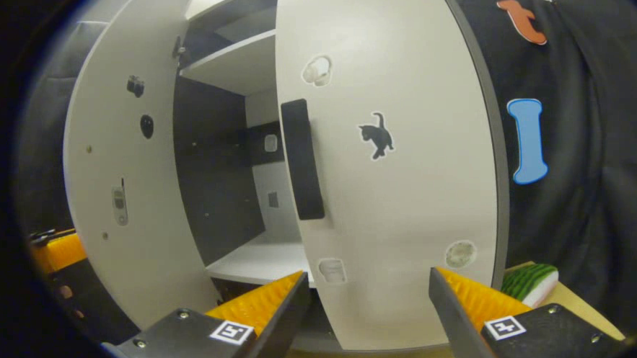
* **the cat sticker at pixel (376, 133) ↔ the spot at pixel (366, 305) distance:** 0.267 metres.
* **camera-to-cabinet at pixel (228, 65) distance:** 0.408 metres.
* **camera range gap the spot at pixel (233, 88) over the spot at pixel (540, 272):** 0.250 metres.
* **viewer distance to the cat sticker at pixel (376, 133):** 0.245 metres.
